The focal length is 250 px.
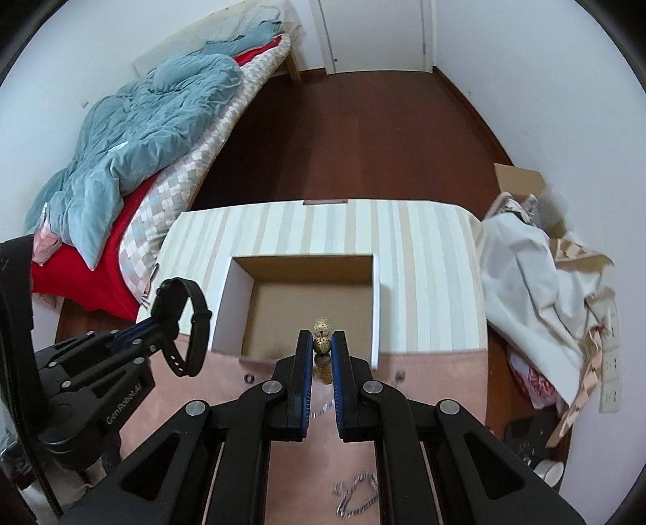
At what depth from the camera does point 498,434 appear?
1.628 feet

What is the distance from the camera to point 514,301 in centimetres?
53.2

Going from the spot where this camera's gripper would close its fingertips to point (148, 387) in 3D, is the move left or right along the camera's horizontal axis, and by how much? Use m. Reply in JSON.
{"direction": "left", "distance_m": 0.095}

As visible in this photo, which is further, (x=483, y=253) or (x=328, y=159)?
(x=328, y=159)

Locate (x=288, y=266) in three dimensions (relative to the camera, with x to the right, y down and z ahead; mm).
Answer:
(-41, -10, 308)

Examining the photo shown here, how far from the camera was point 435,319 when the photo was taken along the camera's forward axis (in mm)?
289

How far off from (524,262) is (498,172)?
13.48 inches

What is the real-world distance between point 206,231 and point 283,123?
1254mm

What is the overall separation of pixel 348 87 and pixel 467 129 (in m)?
0.95

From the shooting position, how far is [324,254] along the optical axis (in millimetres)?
277

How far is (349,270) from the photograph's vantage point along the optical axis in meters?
0.30

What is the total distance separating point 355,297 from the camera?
0.32m

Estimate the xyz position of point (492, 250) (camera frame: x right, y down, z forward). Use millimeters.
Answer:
(498, -70, 601)

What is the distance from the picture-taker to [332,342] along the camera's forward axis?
111 millimetres

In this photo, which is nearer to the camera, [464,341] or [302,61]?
[464,341]

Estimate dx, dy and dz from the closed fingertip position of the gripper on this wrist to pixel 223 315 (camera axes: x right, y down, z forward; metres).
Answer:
(-0.117, 0.012, 0.149)

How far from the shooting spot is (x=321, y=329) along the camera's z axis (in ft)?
0.41

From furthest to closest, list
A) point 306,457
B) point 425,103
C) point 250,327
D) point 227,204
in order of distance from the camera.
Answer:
point 425,103, point 227,204, point 250,327, point 306,457

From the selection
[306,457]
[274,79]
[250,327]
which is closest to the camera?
[306,457]

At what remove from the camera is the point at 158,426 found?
282 millimetres

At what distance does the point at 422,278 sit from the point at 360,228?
0.392 ft

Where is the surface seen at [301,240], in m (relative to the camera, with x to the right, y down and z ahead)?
(-0.030, -0.051, 0.376)

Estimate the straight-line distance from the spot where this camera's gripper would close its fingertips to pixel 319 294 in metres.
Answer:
0.20

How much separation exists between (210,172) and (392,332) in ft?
4.47

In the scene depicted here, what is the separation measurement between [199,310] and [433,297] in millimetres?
271

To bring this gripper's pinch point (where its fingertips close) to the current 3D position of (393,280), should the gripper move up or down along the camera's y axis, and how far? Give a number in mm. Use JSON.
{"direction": "up", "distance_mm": 29}

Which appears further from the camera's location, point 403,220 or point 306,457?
point 403,220
